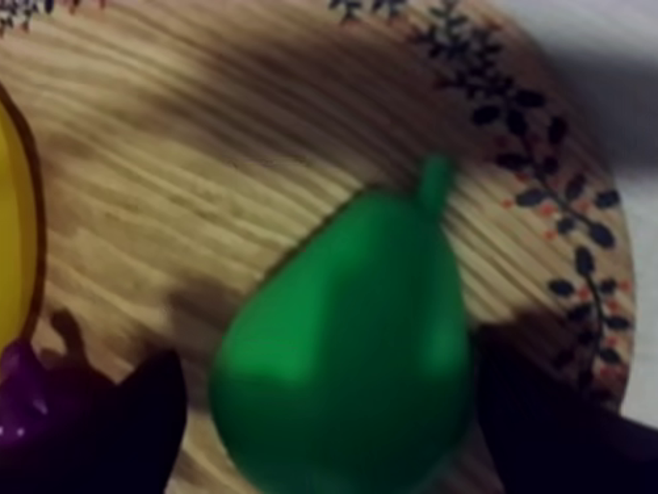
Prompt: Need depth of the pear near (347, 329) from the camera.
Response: 11.4 cm.

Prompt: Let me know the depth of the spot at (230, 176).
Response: 15.9 cm.

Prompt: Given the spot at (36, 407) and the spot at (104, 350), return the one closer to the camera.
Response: The spot at (36, 407).

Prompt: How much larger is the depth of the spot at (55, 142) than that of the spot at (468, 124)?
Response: 3.9 cm.

